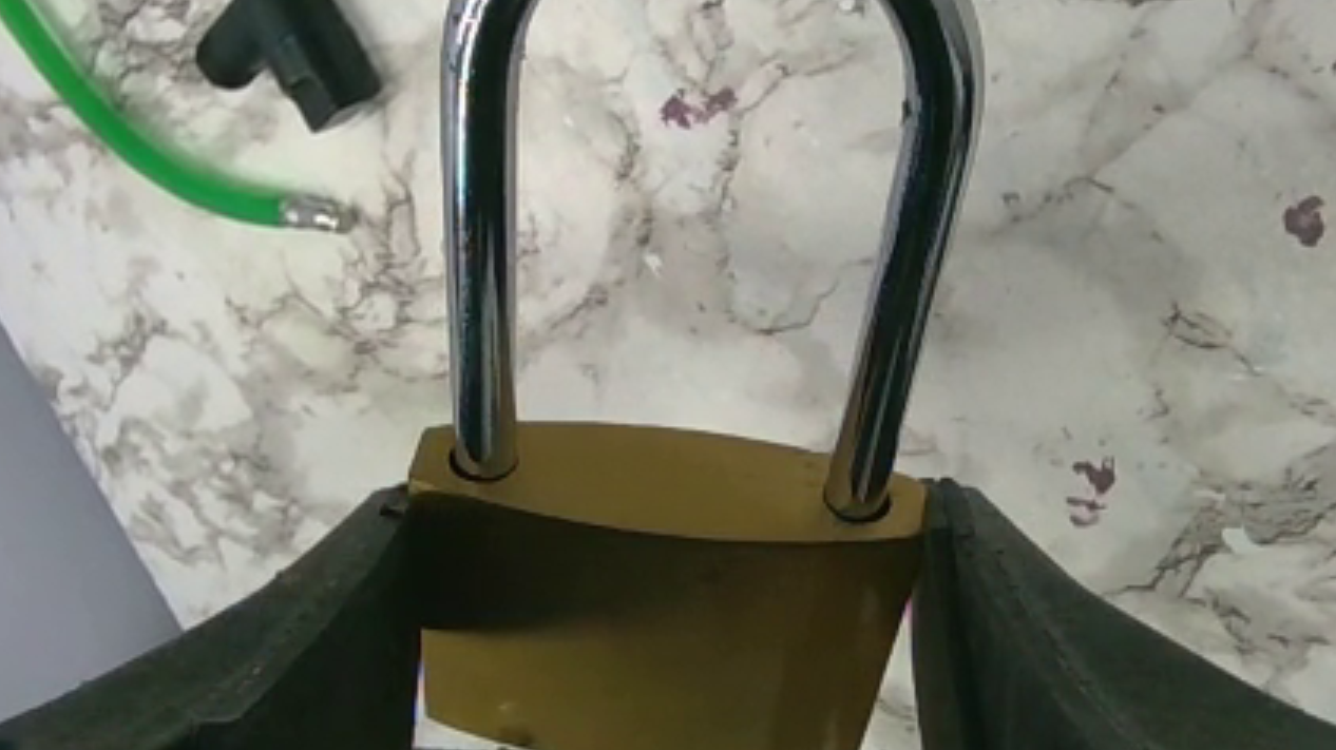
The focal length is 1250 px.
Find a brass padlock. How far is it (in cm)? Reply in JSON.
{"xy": [641, 653], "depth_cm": 14.0}
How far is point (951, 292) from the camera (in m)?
0.290
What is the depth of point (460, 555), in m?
0.135
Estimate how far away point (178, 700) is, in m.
0.087
